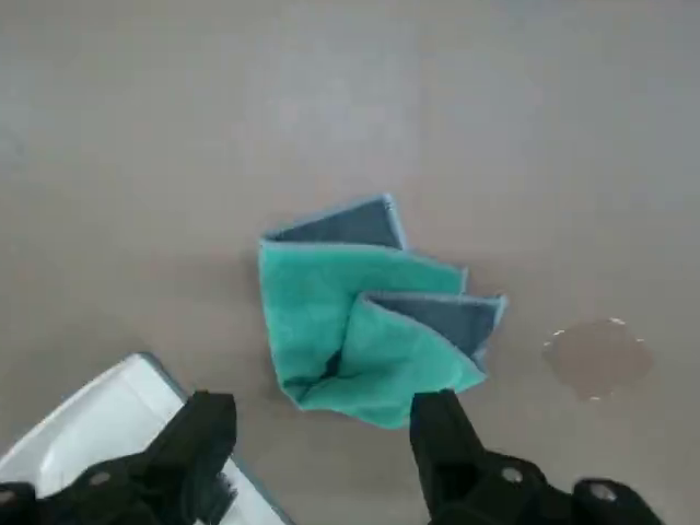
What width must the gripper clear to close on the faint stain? 6.1cm
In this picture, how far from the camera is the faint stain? 29.5cm
